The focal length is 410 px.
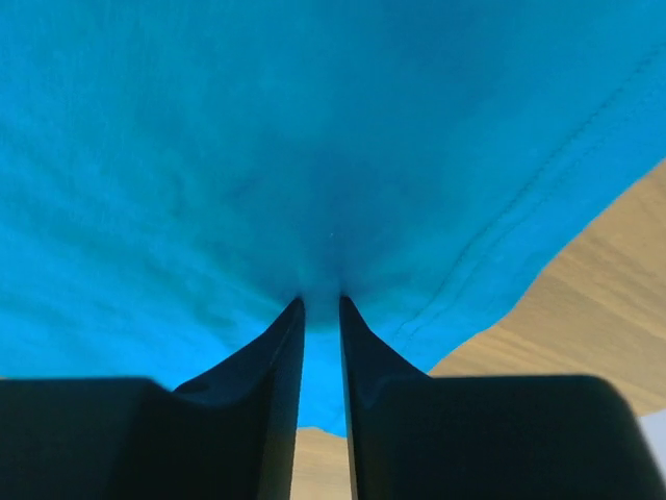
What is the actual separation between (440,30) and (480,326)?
0.386 ft

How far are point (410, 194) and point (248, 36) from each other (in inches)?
2.29

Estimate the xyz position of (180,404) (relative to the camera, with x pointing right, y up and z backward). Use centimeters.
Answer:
(-1.6, -1.5, -4.2)

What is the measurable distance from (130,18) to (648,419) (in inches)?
12.66

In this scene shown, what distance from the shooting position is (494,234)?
13.0 cm

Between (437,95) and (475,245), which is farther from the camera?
(475,245)

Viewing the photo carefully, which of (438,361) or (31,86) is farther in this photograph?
(438,361)

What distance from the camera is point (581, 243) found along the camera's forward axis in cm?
13.4

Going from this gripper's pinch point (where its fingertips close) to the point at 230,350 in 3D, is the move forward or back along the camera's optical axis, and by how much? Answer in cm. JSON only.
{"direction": "forward", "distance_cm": 2.0}

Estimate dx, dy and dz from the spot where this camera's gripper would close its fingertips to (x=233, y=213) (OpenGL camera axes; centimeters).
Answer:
(-2.4, 3.1, 3.1)

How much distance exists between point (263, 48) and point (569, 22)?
0.214 ft

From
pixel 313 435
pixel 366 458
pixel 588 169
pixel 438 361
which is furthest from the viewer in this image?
pixel 313 435

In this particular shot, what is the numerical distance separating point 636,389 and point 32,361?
0.961 ft

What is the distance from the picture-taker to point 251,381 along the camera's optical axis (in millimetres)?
77

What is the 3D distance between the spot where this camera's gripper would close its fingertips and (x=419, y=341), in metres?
0.05

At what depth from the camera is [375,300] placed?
150 millimetres

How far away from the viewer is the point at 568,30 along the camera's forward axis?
87 millimetres

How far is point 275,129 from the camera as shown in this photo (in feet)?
0.33

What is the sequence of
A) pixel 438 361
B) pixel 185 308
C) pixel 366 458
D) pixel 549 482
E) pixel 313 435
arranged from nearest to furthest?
pixel 549 482 → pixel 366 458 → pixel 185 308 → pixel 438 361 → pixel 313 435

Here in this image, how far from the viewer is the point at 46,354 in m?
0.16

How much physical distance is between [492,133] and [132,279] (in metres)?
0.12

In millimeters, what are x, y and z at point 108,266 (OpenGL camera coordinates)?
(-72, -4, -130)

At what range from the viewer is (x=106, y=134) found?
0.10m

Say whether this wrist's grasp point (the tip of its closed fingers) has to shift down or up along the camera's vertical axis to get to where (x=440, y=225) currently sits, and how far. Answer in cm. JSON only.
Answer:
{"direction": "up", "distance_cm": 2.8}

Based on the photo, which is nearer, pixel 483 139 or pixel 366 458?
pixel 366 458

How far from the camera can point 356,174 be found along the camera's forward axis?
0.365ft

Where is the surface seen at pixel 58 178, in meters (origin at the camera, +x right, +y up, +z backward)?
(-0.072, 0.019, -0.106)
